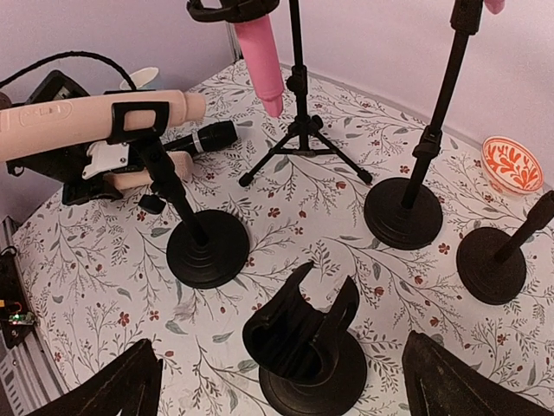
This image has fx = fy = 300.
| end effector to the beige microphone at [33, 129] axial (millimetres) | 84 |
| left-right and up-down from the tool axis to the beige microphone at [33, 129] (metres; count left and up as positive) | (0.156, 0.072) |
